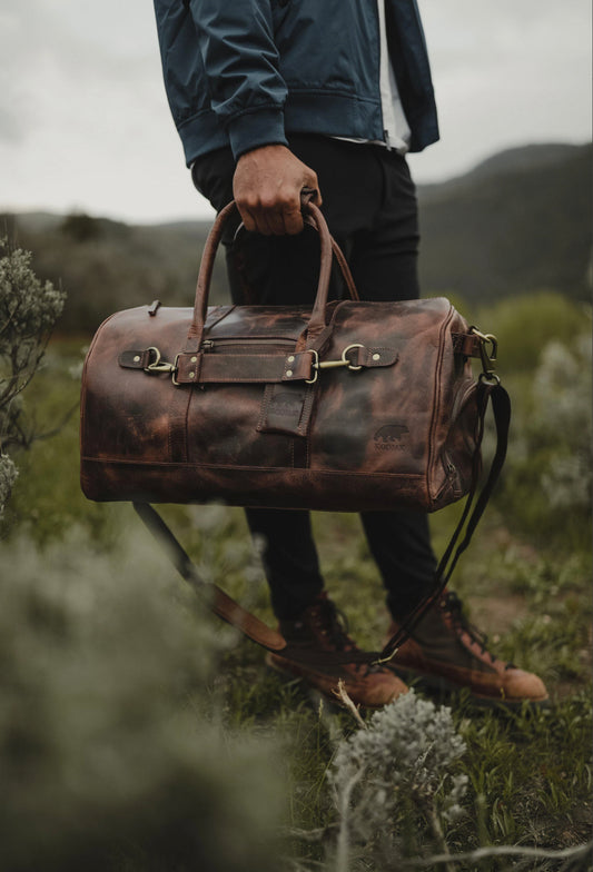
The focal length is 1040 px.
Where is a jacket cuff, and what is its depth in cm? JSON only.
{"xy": [256, 130], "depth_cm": 135.0}
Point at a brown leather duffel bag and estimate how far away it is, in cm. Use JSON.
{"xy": [292, 414], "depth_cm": 131.4}
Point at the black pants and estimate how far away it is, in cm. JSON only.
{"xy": [293, 279], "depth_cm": 148.7}
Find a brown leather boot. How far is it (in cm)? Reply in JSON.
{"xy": [463, 660], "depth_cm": 164.8}
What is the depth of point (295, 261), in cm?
147.9
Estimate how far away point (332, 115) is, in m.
1.420
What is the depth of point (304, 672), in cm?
164.1
